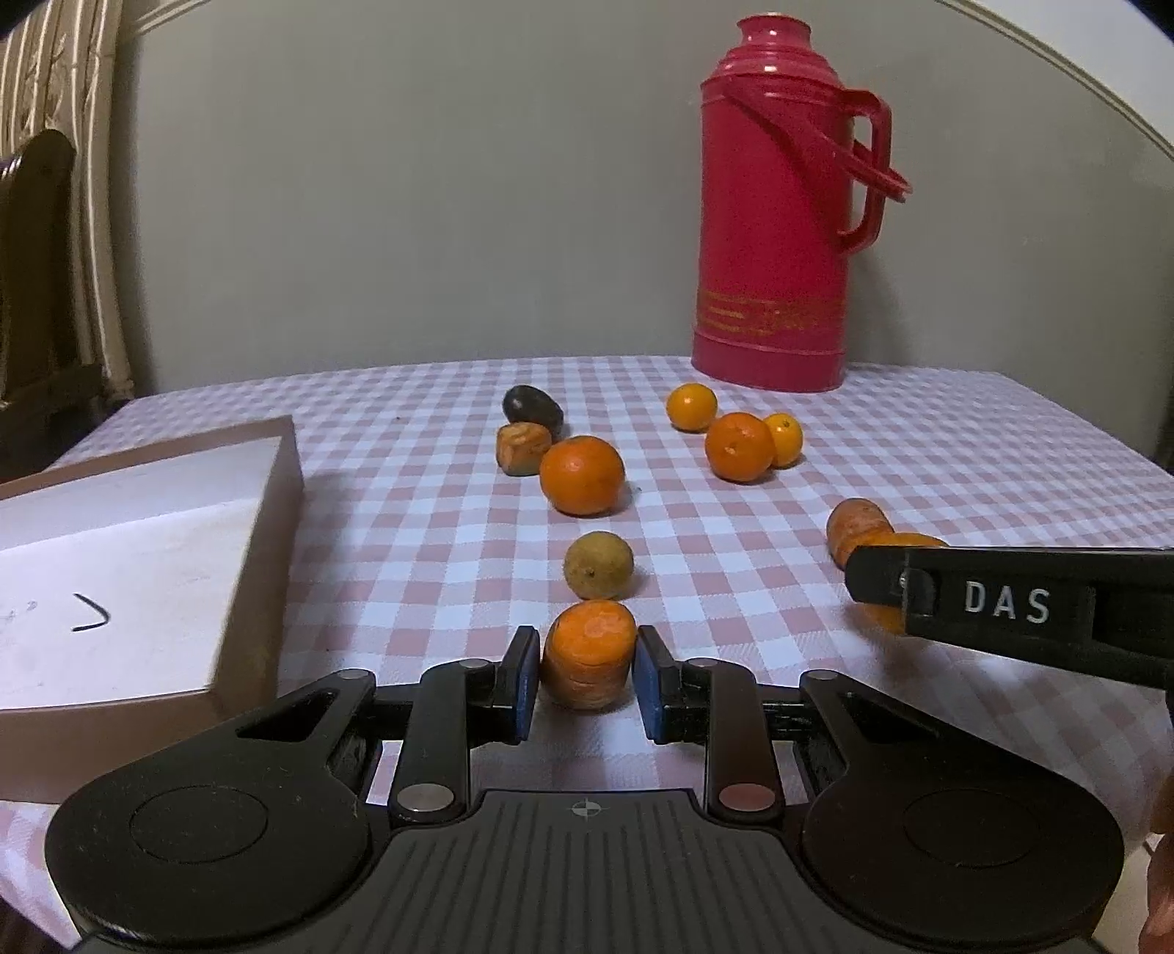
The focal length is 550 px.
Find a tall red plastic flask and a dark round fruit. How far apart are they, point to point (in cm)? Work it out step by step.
Tall red plastic flask: pixel (778, 221), depth: about 38.4 cm
Dark round fruit: pixel (533, 406), depth: about 32.8 cm
Difference in the image plane: about 25.4 cm
Depth difference = 38.4 - 32.8 = 5.6 cm
Distance = sqrt(difference in the image plane^2 + depth difference^2) = sqrt(25.4^2 + 5.6^2) = 26.0 cm
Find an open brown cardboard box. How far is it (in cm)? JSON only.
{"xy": [272, 529], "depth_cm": 19.6}
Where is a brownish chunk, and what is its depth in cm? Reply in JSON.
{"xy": [523, 448], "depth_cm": 29.5}
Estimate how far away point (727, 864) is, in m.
0.05
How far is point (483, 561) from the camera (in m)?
0.23
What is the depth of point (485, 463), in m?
0.32
